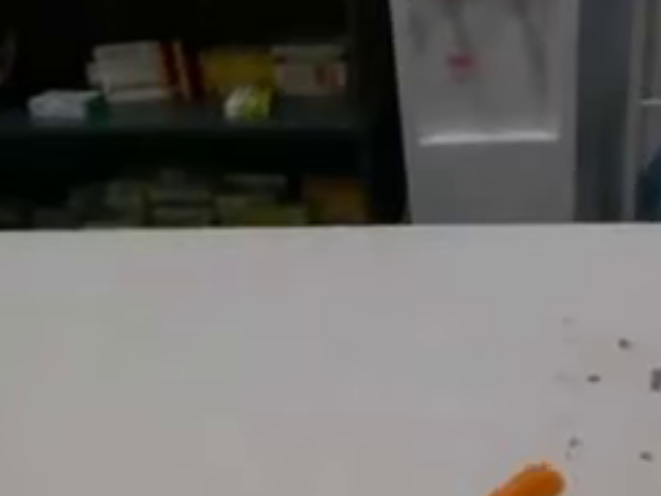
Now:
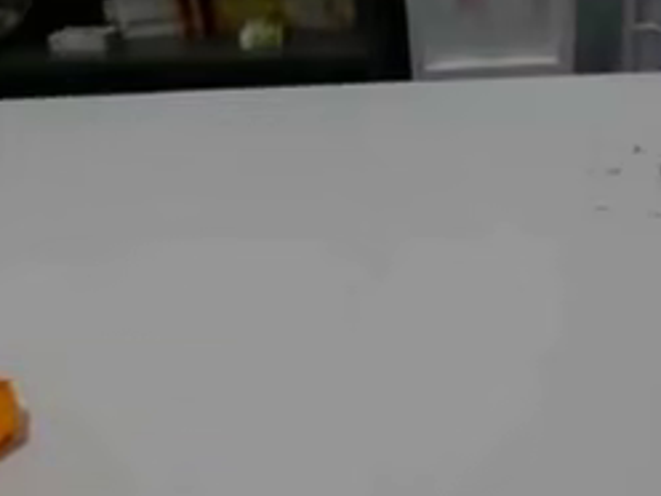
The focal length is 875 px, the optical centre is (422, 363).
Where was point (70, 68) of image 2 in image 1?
[50, 133]
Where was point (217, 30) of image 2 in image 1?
[204, 92]
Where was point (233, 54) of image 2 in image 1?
[217, 124]
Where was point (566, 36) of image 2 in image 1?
[567, 111]
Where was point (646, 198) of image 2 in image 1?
[635, 416]
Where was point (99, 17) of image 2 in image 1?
[83, 80]
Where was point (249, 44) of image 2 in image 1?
[234, 112]
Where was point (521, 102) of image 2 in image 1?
[486, 261]
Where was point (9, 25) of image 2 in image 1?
out of view
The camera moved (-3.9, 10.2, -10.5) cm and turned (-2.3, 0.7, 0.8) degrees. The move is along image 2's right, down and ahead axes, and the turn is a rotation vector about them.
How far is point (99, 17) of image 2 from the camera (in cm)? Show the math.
Same point in image 1: (83, 80)
Lens distortion: small
Corrected for the turn = (83, 80) rotated by (2.3, -0.7, -0.8) degrees = (62, 44)
Disparity in x = 62 - 99 = -37 px
Pixels from centre = 62 - 422 = -360 px
Depth = (focal length * move right - pixels from centre * move ahead) / disparity = (875 * (-3.9) - (-360) * (-10.5)) / (-37) = (-3412.5 - 3780) / (-37) = -7192.5 / (-37) = 194.4 cm
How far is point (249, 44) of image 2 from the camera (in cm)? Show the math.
Same point in image 1: (234, 112)
Lens distortion: small
Corrected for the turn = (234, 112) rotated by (2.3, -0.7, -0.8) degrees = (217, 76)
Disparity in x = 217 - 249 = -32 px
Pixels from centre = 217 - 422 = -205 px
Depth = (focal length * move right - pixels from centre * move ahead) / disparity = (875 * (-3.9) - (-205) * (-10.5)) / (-32) = (-3412.5 - 2152.5) / (-32) = -5565 / (-32) = 173.9 cm
